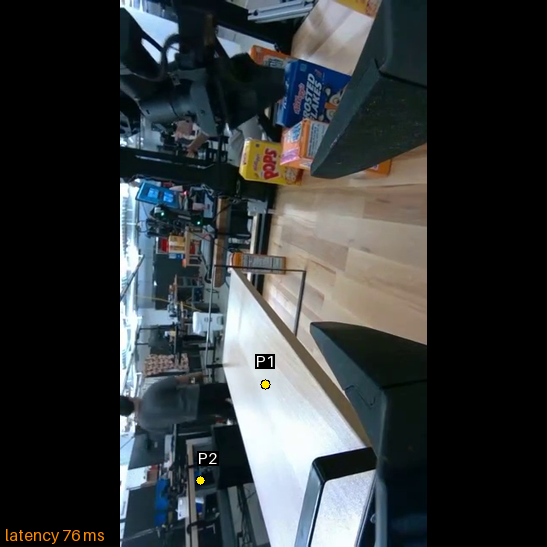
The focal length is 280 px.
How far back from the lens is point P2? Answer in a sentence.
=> From where the picture was taken, point P2 is about 3.360 metres away.
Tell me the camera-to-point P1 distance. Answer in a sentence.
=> The distance between the lens and point P1 is 0.298 metres.
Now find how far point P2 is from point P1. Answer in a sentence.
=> A string stretched from point P1 to point P2 would measure 4.022 metres.
